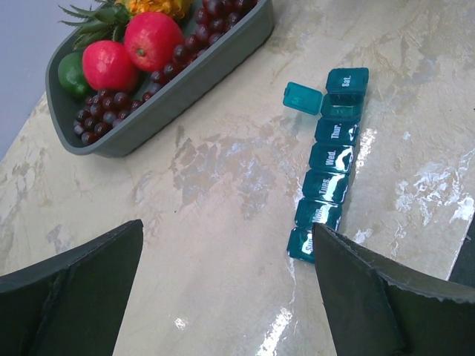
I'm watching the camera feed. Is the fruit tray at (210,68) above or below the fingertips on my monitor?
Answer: The fruit tray at (210,68) appears above the fingertips in the image.
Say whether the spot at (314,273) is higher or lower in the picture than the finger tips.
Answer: The spot at (314,273) is lower in the picture.
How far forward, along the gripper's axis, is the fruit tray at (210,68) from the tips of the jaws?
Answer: 25.6 cm ahead.
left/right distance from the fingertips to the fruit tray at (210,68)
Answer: Roughly 2.9 cm left for the fruit tray at (210,68).
